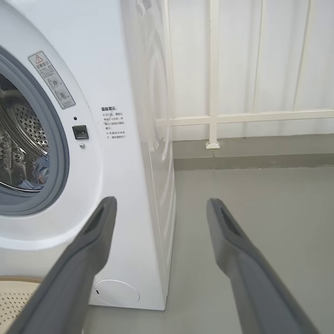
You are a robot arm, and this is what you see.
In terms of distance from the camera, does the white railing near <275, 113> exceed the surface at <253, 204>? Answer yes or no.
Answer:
yes
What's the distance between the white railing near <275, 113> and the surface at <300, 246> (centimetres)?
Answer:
59.0
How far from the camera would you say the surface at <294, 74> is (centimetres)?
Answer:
98.9
